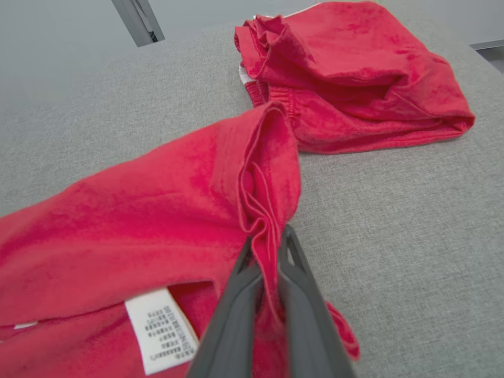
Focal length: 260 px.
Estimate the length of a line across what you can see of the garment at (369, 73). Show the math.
Physical size ≈ 14.5 cm
Endpoints: (249, 94), (445, 61)
Size in the image = √((445 - 249)² + (94 - 61)²) = 199 px
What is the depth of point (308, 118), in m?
0.168
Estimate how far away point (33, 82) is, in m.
0.324
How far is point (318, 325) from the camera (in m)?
0.062
